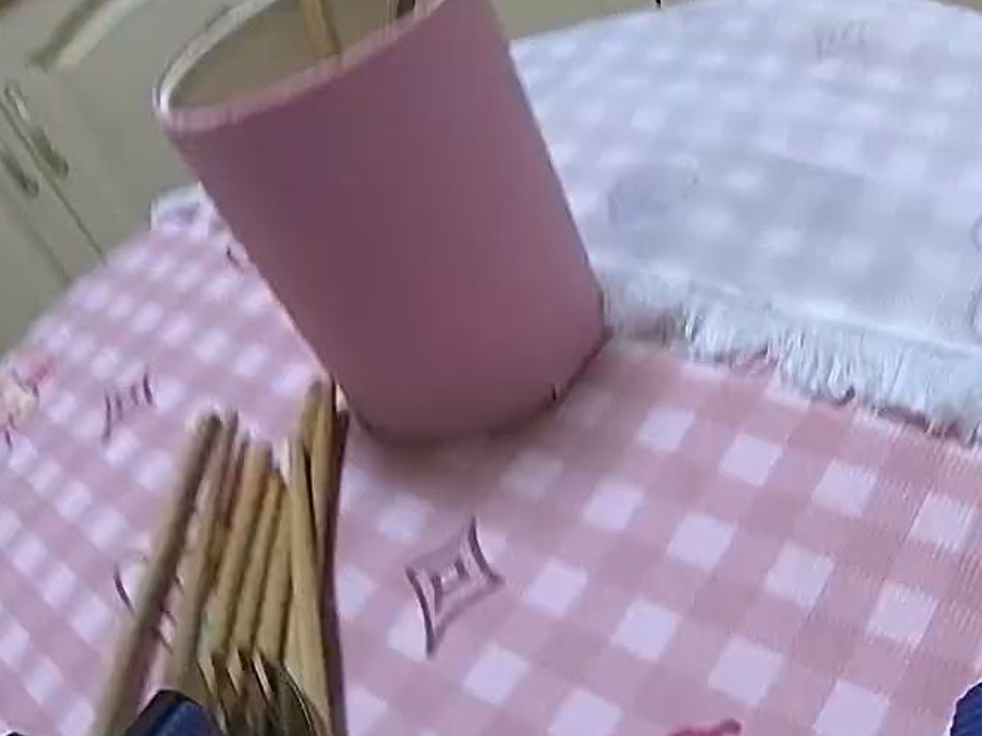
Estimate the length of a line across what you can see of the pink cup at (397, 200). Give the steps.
True size ≈ 7.4 cm
Edge pixels: (252, 259), (542, 143)
Size in pixels = √((542 - 252)² + (259 - 143)²) = 312 px
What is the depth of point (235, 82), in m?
0.215
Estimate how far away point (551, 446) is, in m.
0.235
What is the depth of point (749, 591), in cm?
19.4
